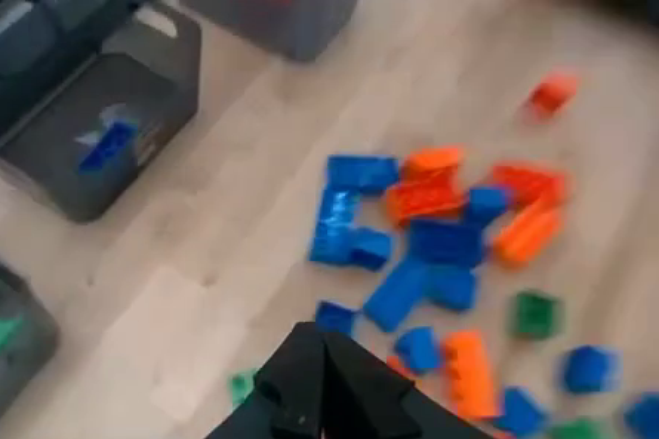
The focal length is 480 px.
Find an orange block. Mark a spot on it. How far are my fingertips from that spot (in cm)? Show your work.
Where the fingertips would meet: pixel (316, 355), depth ≈ 11.0 cm
Orange block: pixel (464, 350), depth ≈ 36.4 cm
Ahead = object depth - fingertip depth = 36.4 - 11.0 = 25.4 cm
Right of the fingertips ≈ 13.6 cm
Down from the fingertips ≈ 4.1 cm
Total distance = √(ahead² + right² + down²) = √(25.4² + 13.6² + 4.1²) = 29.1 cm
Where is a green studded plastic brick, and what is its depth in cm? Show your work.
Location: (536, 325)
Edge pixels: (536, 292), (536, 338)
Size in pixels = 338 - 292 = 46 px
True size ≈ 3.8 cm
Distance = focal length · true size / size in pixels = 480 · 3.8 / 46 = 39.7 cm
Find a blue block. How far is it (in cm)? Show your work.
Location: (391, 303)
Edge pixels: (383, 280), (414, 305)
Size in pixels = √((414 - 383)² + (305 - 280)²) = 40 px
True size ≈ 3.2 cm
Distance = focal length · true size / size in pixels = 480 · 3.2 / 40 = 38.4 cm
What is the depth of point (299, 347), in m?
0.091
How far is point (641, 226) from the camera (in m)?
0.458
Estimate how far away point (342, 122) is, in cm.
48.4
